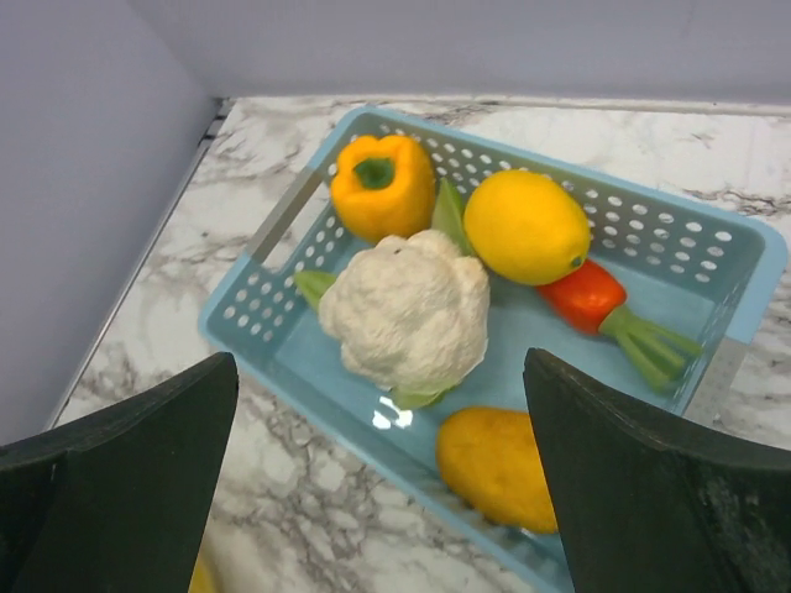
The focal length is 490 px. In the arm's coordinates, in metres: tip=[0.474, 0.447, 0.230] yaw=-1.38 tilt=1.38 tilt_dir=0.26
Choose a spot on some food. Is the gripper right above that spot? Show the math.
Food: pixel (525, 227)
Spot straight below the gripper: (471, 450)
Gap right in the image: about 0.049 m
Gap up in the image: about 0.111 m
Image right, in the arm's axes = (cos(yaw), sin(yaw)) = (cos(-1.38), sin(-1.38)) = (0.190, -0.982)
Image up, in the arm's axes = (-sin(yaw), cos(yaw)) = (0.982, 0.190)
Move = gap right * image right + gap up * image up = 0.049 * (0.190, -0.982) + 0.111 * (0.982, 0.190) = (0.118, -0.027) m
Target = tip + move = (0.474, 0.447) + (0.118, -0.027) = (0.592, 0.420) m
Distance to move = sqrt(0.118^2 + (-0.027)^2) = 0.121 m
Lined up (within 0.02 m)? 0.121 >= 0.02, so no
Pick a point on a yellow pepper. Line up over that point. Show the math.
Yellow pepper: pixel (383, 184)
Spot straight below the gripper: (471, 450)
Gap right in the image: about -0.041 m
Gap up in the image: about 0.181 m
Image right, in the arm's axes = (cos(yaw), sin(yaw)) = (cos(-1.38), sin(-1.38)) = (0.190, -0.982)
Image up, in the arm's axes = (-sin(yaw), cos(yaw)) = (0.982, 0.190)
Move = gap right * image right + gap up * image up = -0.041 * (0.190, -0.982) + 0.181 * (0.982, 0.190) = (0.170, 0.075) m
Target = tip + move = (0.474, 0.447) + (0.170, 0.075) = (0.644, 0.522) m
Distance to move = sqrt(0.170^2 + 0.075^2) = 0.186 m
Lined up before moving (within 0.02 m)? 0.186 >= 0.02, so no
